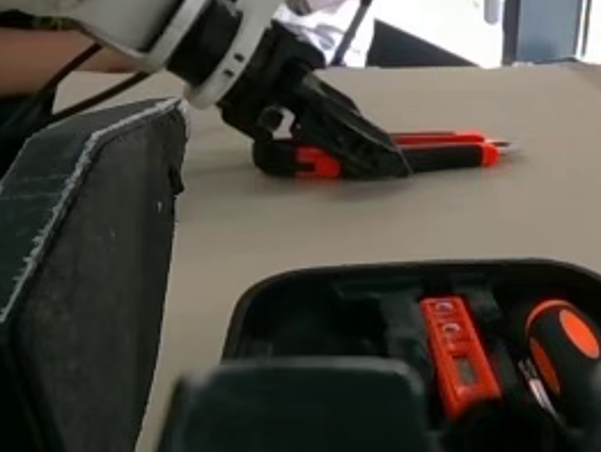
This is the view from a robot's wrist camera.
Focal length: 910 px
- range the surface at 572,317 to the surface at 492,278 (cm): 4
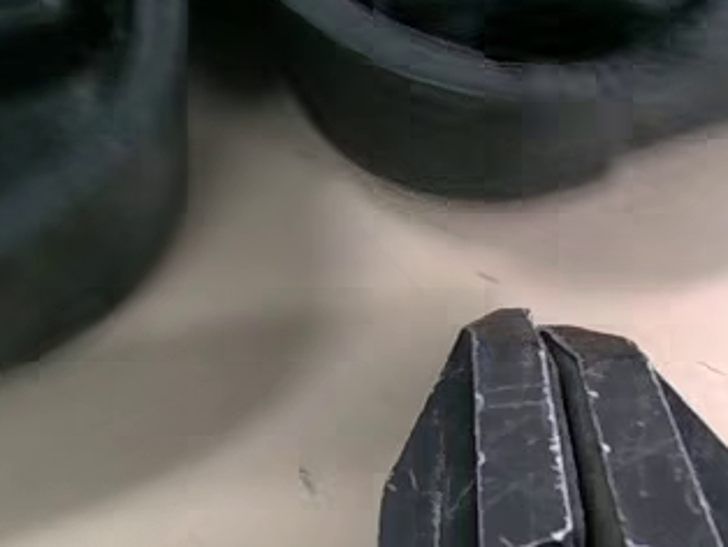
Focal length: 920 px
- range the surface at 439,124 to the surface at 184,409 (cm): 4
